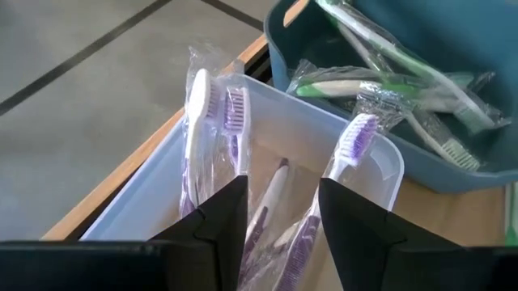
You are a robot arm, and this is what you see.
Would someone who claims the grey bin at (453, 174) lies left of the image centre be mistaken?
=> yes
If a grasp were aimed at the exact centre of this view, on which side of the grey bin at (453, 174) would the gripper close, left or right?
=> left
